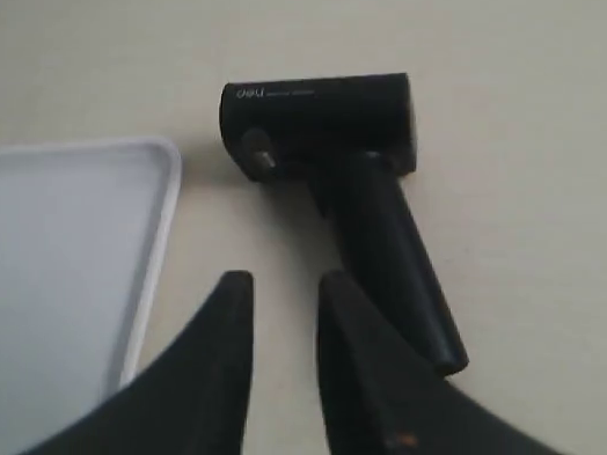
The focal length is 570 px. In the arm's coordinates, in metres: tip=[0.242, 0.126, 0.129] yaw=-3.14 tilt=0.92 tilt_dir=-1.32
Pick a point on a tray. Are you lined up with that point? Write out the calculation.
Tray: at (38, 241)
Spot straight below the gripper: (386, 405)
Offset right in the picture: about -0.213 m
Offset up in the picture: about 0.103 m
Picture right, in the arm's axes = (cos(yaw), sin(yaw)) = (cos(-3.14), sin(-3.14)) = (-1.000, -0.002)
Picture up, in the arm's axes = (-sin(yaw), cos(yaw)) = (0.002, -1.000)
Move = offset right * picture right + offset up * picture up = -0.213 * (-1.000, -0.002) + 0.103 * (0.002, -1.000) = (0.213, -0.103) m
Goal = tip + move = (0.242, 0.126) + (0.213, -0.103) = (0.455, 0.023) m
Length of the move = sqrt(0.213^2 + (-0.103)^2) = 0.237 m
Lined up (within 0.02 m)? 0.237 >= 0.02, so no
